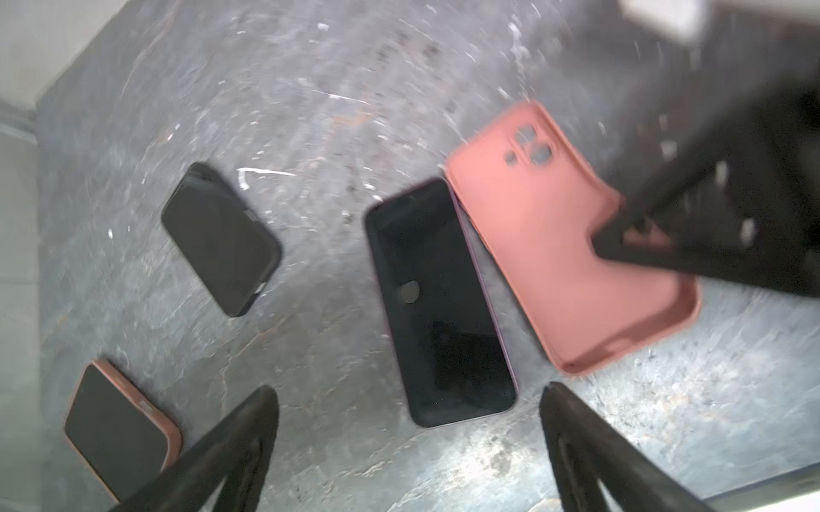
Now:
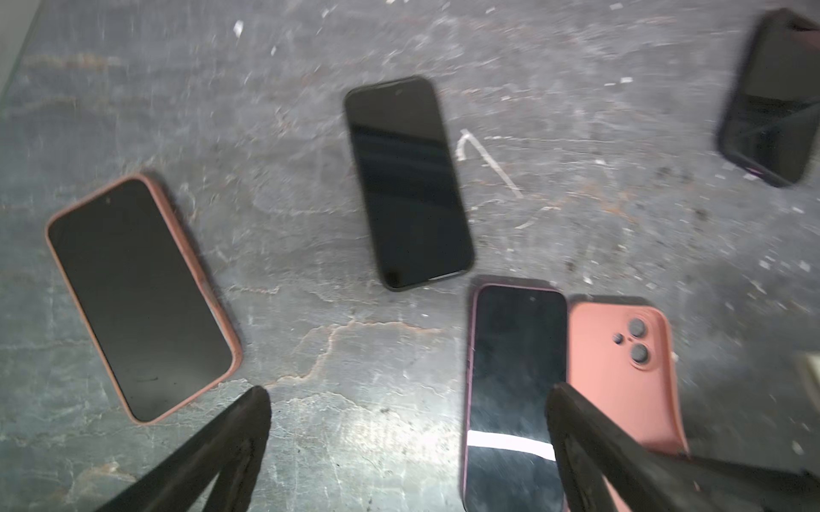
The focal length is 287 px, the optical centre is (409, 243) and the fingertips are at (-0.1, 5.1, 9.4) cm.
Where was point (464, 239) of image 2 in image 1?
[264, 239]
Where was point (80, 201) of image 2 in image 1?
[71, 402]
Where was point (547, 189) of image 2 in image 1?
[308, 151]
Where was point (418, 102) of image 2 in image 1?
[199, 181]
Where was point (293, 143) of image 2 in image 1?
[156, 272]
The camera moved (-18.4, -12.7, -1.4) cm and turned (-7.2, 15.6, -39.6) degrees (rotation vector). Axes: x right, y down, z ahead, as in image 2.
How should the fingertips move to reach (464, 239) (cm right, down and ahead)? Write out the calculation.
Match in image 1: (264, 239)
Lens distortion: small
With the camera's turn undone = (264, 239) rotated by (7.2, -15.6, 39.6) degrees = (208, 58)
Shift in x = 208 - 464 = -256 px
Pixels from centre = 208 - 409 = -201 px
Depth = (focal length * move right - pixels from centre * move ahead) / shift = (287 * (-18.4) - (-201) * (-1.4)) / (-256) = (-5280.8 - 281.4) / (-256) = -5562.2 / (-256) = 21.7 cm
Right of the camera = (x - centre x) * depth / focal length = (464 - 409) * 21.7 / 287 = 4.2 cm
Down from the camera = (y - centre y) * depth / focal length = (239 - 243) * 21.7 / 287 = -0.3 cm
Offset = (right, down, depth) - fingertips = (4.2, -0.3, 21.7) - (-0.1, 5.1, 9.4) = (4.3, -5.4, 12.3) cm
Would the fingertips close on that exact spot? no
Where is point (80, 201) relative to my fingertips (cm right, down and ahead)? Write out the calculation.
Match in image 1: (71, 402)
Lens distortion: small
With the camera's turn undone = (71, 402) rotated by (7.2, -15.6, 39.6) degrees = (-242, 15)
Shift in x = -242 - 80 = -322 px
Pixels from centre = -242 - 409 = -651 px
Depth = (focal length * move right - pixels from centre * move ahead) / shift = (287 * (-18.4) - (-651) * (-1.4)) / (-322) = (-5280.8 - 911.4) / (-322) = -6192.2 / (-322) = 19.2 cm
Right of the camera ~ -22.1 cm
Down from the camera ~ -2.6 cm
Offset = (right, down, depth) - fingertips = (-22.1, -2.6, 19.2) - (-0.1, 5.1, 9.4) = (-22.0, -7.7, 9.8) cm
Would the fingertips close on that exact spot? no
